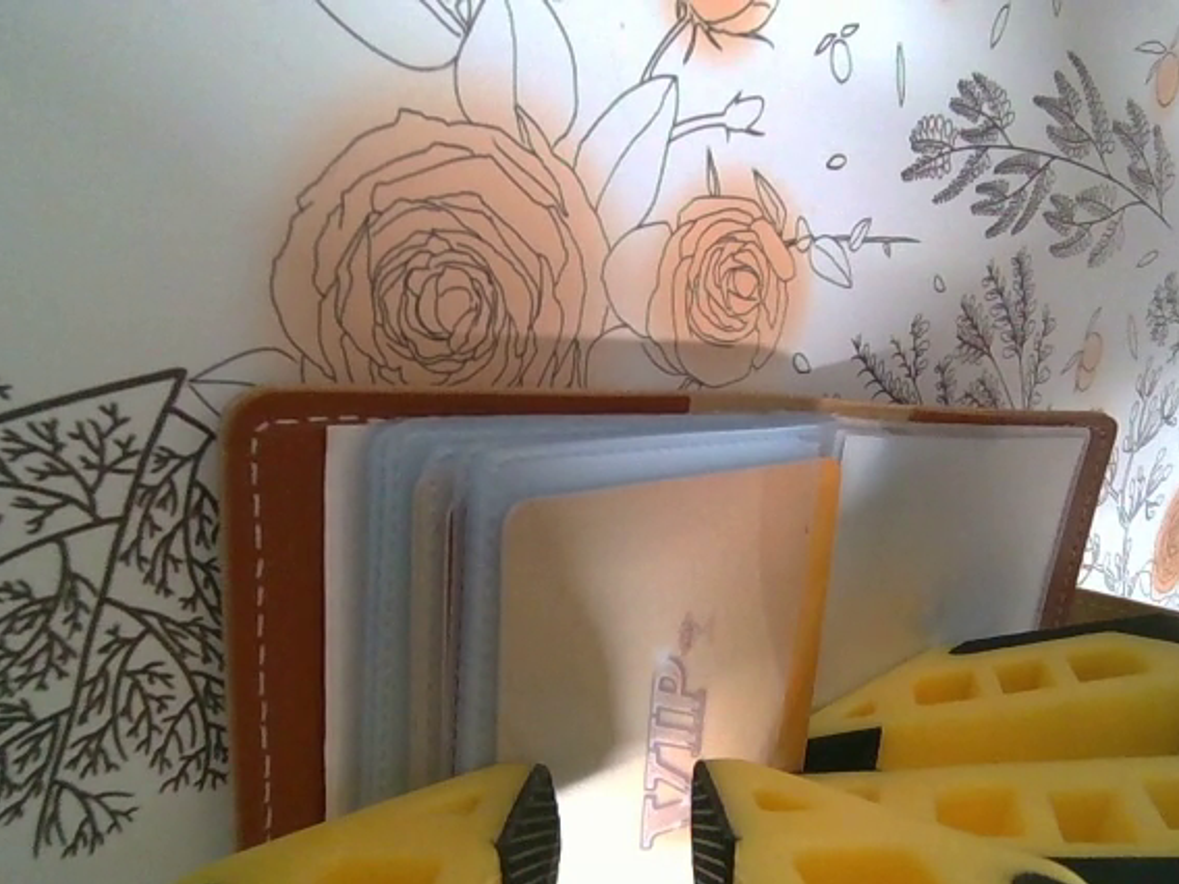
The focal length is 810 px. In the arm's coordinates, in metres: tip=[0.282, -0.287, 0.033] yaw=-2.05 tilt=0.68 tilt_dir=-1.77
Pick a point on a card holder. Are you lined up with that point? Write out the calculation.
Card holder: pixel (275, 623)
Going straight down, the gripper lands at: (590, 775)
Gap right in the image ≈ -0.032 m
Gap up in the image ≈ 0.026 m
Image right, in the arm's axes = (cos(yaw), sin(yaw)) = (cos(-2.05), sin(-2.05)) = (-0.461, -0.887)
Image up, in the arm's axes = (-sin(yaw), cos(yaw)) = (0.887, -0.461)
Move = gap right · image right + gap up · image up = -0.032 · (-0.461, -0.887) + 0.026 · (0.887, -0.461) = (0.038, 0.016) m
Target = tip + move = (0.282, -0.287) + (0.038, 0.016) = (0.320, -0.271) m
Length of the move = √(0.038² + 0.016²) = 0.041 m
Lined up (within 0.02 m)? 0.041 ≥ 0.02, so no
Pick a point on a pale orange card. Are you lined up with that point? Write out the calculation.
Pale orange card: pixel (636, 602)
Going straight down, the gripper lands at: (590, 775)
Gap right in the image ≈ 0.007 m
Gap up in the image ≈ 0.022 m
Image right, in the arm's axes = (cos(yaw), sin(yaw)) = (cos(-2.05), sin(-2.05)) = (-0.461, -0.887)
Image up, in the arm's axes = (-sin(yaw), cos(yaw)) = (0.887, -0.461)
Move = gap right · image right + gap up · image up = 0.007 · (-0.461, -0.887) + 0.022 · (0.887, -0.461) = (0.016, -0.016) m
Target = tip + move = (0.282, -0.287) + (0.016, -0.016) = (0.298, -0.303) m
Length of the move = √(0.016² + (-0.016)²) = 0.023 m
Lined up (within 0.02 m)? 0.023 ≥ 0.02, so no
